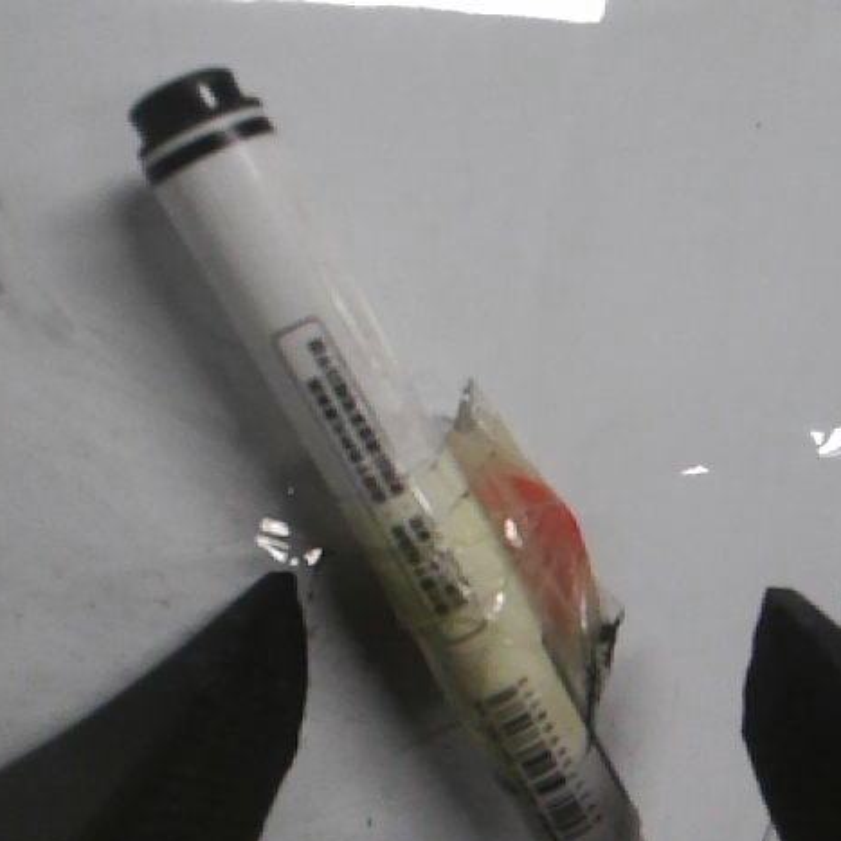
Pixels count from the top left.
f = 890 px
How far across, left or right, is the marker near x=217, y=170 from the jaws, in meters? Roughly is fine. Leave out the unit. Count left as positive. 0.03
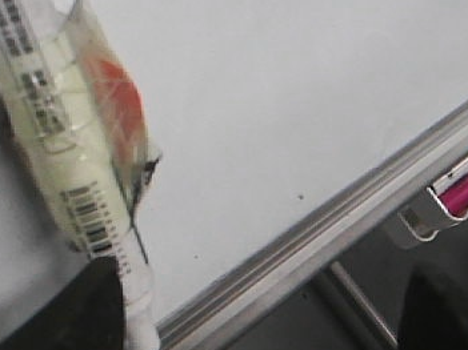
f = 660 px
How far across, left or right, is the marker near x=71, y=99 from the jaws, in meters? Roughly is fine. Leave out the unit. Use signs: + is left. 0.04
